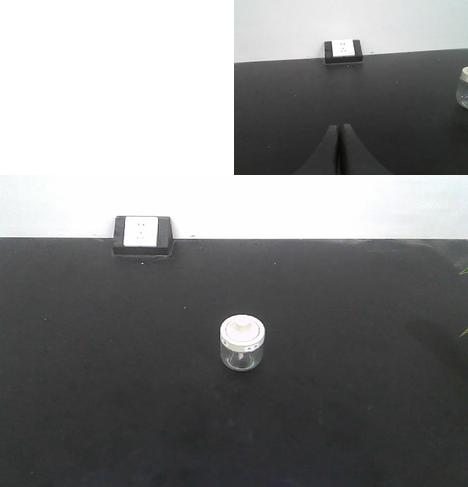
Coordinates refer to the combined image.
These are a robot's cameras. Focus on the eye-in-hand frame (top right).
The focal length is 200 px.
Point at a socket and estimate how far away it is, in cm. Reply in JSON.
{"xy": [343, 51], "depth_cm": 76.7}
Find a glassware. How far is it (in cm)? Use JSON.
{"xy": [467, 88], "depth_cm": 41.6}
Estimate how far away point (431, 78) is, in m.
0.602
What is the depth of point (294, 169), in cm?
30.9
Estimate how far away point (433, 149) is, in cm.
33.7
